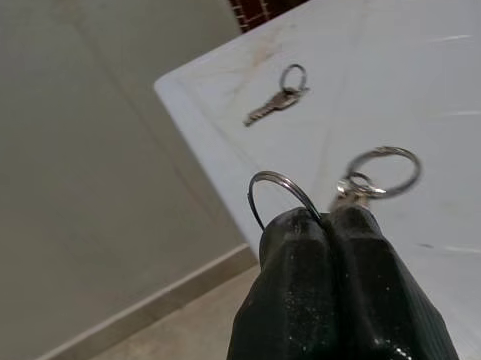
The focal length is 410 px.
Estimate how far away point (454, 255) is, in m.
0.18
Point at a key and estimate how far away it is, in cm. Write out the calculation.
Pixel: (285, 98)
Edge pixels: (247, 117), (300, 91)
Span in the image = √((300 − 247)² + (117 − 91)²) = 59 px
Actual span ≈ 5.3 cm
Distance = focal length × actual span / span in the image = 410 × 5.3 / 59 = 36.8 cm
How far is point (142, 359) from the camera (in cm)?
111.3
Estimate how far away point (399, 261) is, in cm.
7.1
